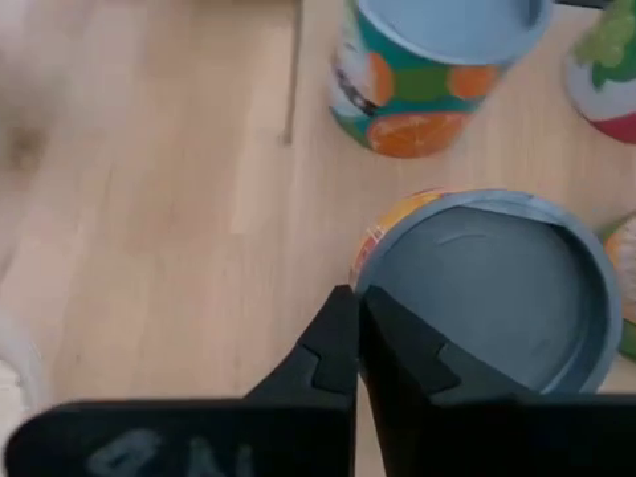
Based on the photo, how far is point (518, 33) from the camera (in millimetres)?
127

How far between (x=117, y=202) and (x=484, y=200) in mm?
269

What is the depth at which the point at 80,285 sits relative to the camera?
0.931ft

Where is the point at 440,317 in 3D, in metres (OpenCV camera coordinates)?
(0.033, 0.021, 0.116)

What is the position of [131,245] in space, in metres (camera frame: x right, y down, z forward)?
(-0.129, 0.005, 0.295)

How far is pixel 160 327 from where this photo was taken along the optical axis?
28.1 cm

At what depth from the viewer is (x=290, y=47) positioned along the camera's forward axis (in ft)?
1.171

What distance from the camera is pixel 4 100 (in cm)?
31.8

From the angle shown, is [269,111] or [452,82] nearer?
[452,82]

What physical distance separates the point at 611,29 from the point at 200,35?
0.965ft

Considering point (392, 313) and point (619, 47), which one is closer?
point (392, 313)

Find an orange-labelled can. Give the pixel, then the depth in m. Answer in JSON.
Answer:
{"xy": [485, 294], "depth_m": 0.116}

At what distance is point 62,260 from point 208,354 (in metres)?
0.118

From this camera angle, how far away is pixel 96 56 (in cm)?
33.7

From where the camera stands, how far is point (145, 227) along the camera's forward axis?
30.0cm

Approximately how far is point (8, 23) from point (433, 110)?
1.218 feet

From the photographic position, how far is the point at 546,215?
109 mm

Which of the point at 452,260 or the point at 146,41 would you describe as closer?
the point at 452,260
